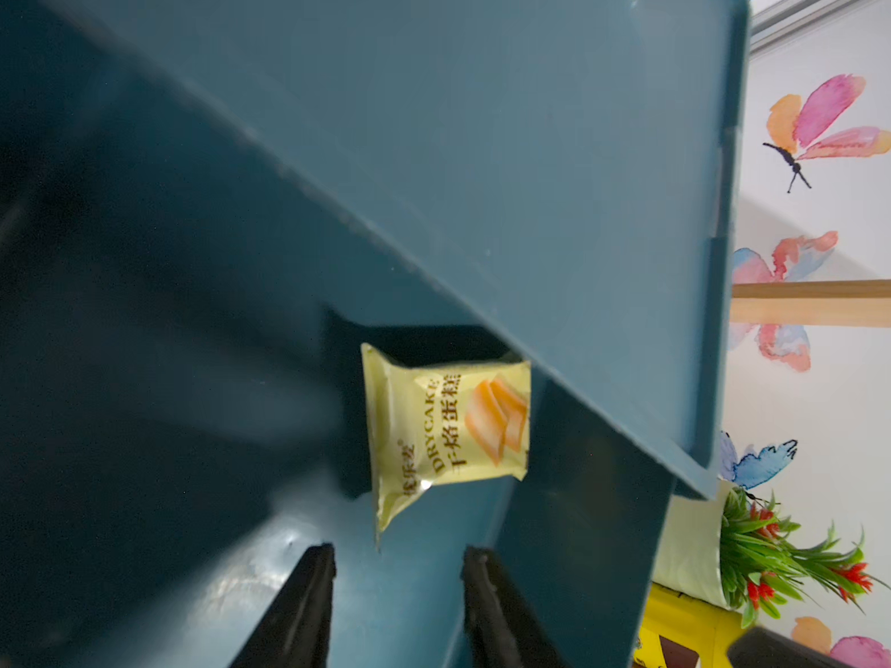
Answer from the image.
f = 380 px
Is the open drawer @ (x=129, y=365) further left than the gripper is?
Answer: yes
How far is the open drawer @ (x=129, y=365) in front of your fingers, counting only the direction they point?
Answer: 0.012 m forward.
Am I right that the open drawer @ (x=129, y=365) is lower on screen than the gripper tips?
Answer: No.
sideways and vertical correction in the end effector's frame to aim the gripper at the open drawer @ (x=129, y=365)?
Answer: 0.060 m left, 0.046 m up.
